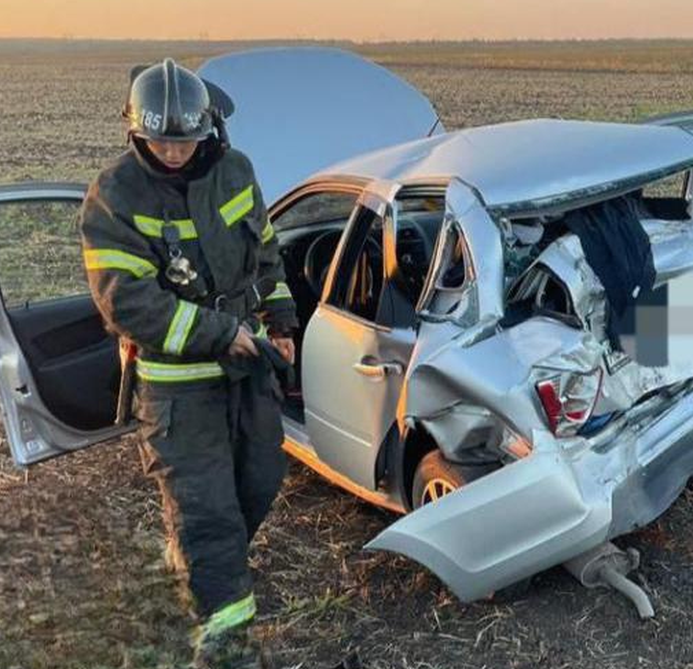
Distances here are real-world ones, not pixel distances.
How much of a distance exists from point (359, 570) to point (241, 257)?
53.2 inches

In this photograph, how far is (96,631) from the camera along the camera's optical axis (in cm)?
377

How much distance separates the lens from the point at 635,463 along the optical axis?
342 cm

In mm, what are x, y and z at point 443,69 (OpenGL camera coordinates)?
(5784, 15831, -63289)

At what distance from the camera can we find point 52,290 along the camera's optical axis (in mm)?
5684

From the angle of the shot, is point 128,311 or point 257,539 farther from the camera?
point 257,539

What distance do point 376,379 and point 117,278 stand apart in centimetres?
105

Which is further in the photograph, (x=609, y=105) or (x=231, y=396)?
(x=609, y=105)

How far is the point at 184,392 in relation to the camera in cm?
350

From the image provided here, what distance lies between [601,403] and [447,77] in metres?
50.5

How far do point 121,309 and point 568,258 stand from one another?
1443 mm

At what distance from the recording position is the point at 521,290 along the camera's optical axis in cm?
357

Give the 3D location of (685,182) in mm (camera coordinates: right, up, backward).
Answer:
(1364, 614, -4298)

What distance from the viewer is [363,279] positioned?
14.2 ft

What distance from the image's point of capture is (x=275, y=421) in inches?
147

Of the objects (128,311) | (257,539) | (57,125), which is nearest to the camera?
(128,311)

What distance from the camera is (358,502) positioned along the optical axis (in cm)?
470

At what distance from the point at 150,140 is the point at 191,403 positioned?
2.83 ft

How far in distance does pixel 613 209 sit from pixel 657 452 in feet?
2.79

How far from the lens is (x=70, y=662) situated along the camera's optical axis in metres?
3.57

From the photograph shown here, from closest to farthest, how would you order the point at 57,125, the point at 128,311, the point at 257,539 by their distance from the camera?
1. the point at 128,311
2. the point at 257,539
3. the point at 57,125

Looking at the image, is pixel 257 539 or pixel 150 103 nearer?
pixel 150 103

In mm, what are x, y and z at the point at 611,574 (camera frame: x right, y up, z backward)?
(887, -806, -3612)
